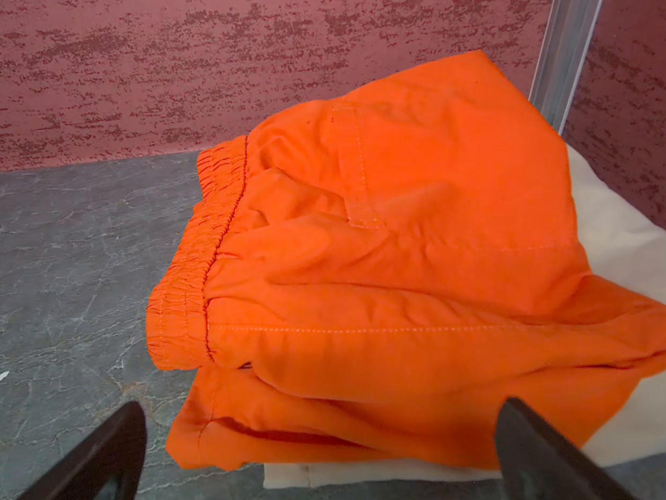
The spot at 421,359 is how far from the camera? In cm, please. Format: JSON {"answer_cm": 16.9}
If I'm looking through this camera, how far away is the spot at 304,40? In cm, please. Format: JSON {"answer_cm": 39.1}
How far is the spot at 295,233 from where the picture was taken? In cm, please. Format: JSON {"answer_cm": 20.6}
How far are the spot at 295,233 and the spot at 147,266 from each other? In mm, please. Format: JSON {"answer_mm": 167}
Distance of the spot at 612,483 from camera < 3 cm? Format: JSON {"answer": false}
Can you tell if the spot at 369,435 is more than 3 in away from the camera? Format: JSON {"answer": true}
